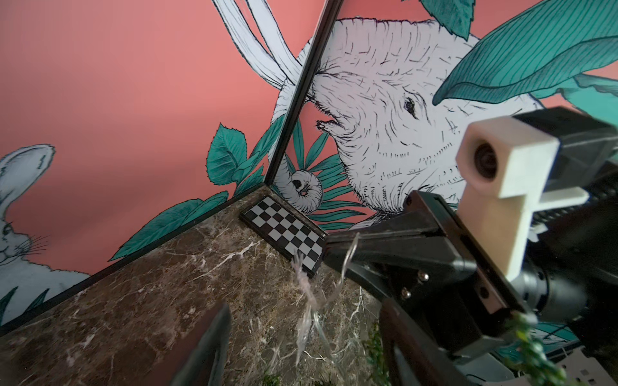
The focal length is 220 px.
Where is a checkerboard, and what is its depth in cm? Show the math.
Position in the image: (273, 223)
Endpoints: (252, 206), (320, 260)
Size in the image = sqrt((320 - 252)^2 + (260 - 206)^2) = 87 px
Real size ≈ 27.1 cm
Distance = focal length * real size / size in the image = 220 * 27.1 / 87 = 68.5 cm
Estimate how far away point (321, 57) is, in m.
0.667
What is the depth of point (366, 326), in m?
0.589
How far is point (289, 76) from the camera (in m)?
0.653
